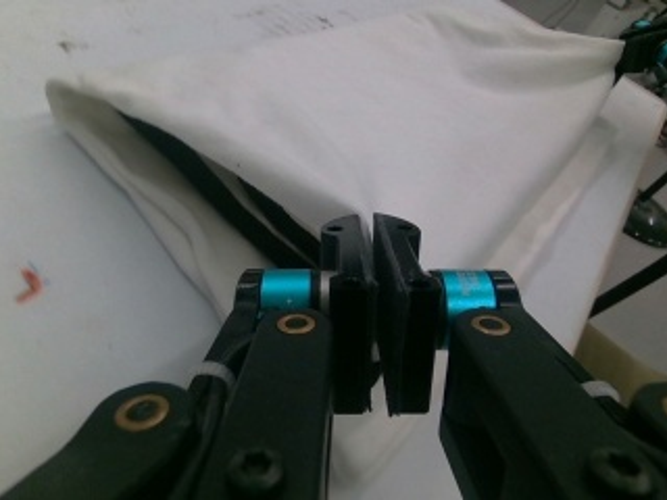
**Question:** How far away from the viewer does the spot at pixel (x=7, y=319) sit? I need it in centimetres. A rough figure will do.
**Answer:** 12cm

**Question:** Camera-to-cloth seen at (x=426, y=115) range? I need it in centimetres. A rough figure will do.
**Answer:** 26cm

**Question:** Which is the closer of the two, the spot at pixel (x=136, y=126) or the spot at pixel (x=555, y=148)?
**Answer:** The spot at pixel (x=136, y=126)

**Question:** Less than 10cm between the lens and the spot at pixel (x=294, y=255)?
**Answer:** No

